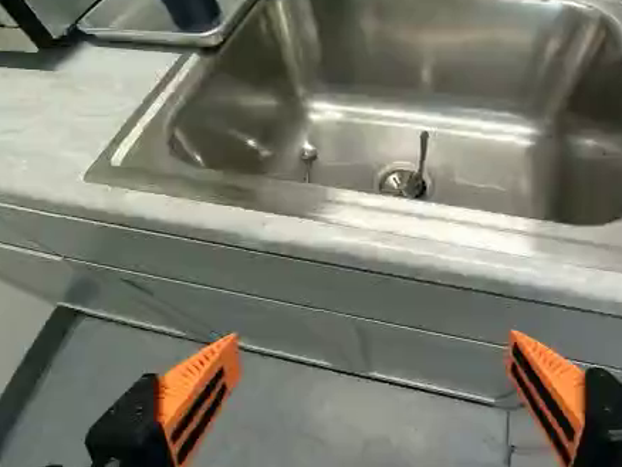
### What distance is the stainless steel sink located at (470, 236) from the camera at? Round it.
About 30 cm.

### What distance is the point at (460, 298) from the camera at? Round it.
About 32 cm.

### What distance is the point at (328, 240) from the camera at? Round it.
About 33 cm.

### What distance is the point at (462, 345) from the camera at? Round it.
About 45 cm.

### What distance is the point at (287, 383) from the camera at? Round it.
About 110 cm.

### What distance is the point at (483, 237) from the camera at? Round it.
About 29 cm.

### In terms of depth, which comes first from the camera: the point at (33, 429) or the point at (317, 168)?
The point at (317, 168).

